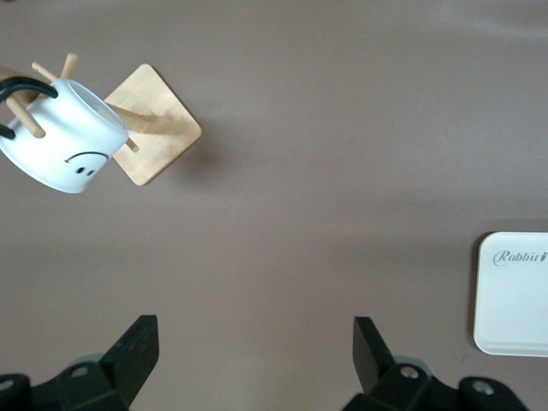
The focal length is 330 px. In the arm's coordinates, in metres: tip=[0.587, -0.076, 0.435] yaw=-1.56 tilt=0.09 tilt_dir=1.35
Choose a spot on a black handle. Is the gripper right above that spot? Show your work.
Black handle: at (15, 83)
Where the gripper would land: (292, 226)
Error right in the image ~ -0.228 m
Error up in the image ~ 0.169 m
Image right, in the arm's axes = (cos(yaw), sin(yaw)) = (cos(-1.56), sin(-1.56)) = (0.011, -1.000)
Image up, in the arm's axes = (-sin(yaw), cos(yaw)) = (1.000, 0.011)
Move = error right * image right + error up * image up = -0.228 * (0.011, -1.000) + 0.169 * (1.000, 0.011) = (0.166, 0.230) m
New position = tip + move = (0.587, -0.076) + (0.166, 0.230) = (0.753, 0.154) m
Length of the move = sqrt(0.166**2 + 0.230**2) = 0.284 m
Lined up (within 0.02 m)? 0.284 >= 0.02, so no
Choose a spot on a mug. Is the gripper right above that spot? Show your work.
Mug: at (82, 128)
Where the gripper would land: (292, 226)
Error right in the image ~ -0.181 m
Error up in the image ~ 0.132 m
Image right, in the arm's axes = (cos(yaw), sin(yaw)) = (cos(-1.56), sin(-1.56)) = (0.011, -1.000)
Image up, in the arm's axes = (-sin(yaw), cos(yaw)) = (1.000, 0.011)
Move = error right * image right + error up * image up = -0.181 * (0.011, -1.000) + 0.132 * (1.000, 0.011) = (0.130, 0.182) m
New position = tip + move = (0.587, -0.076) + (0.130, 0.182) = (0.717, 0.106) m
Length of the move = sqrt(0.130**2 + 0.182**2) = 0.224 m
Lined up (within 0.02 m)? 0.224 >= 0.02, so no
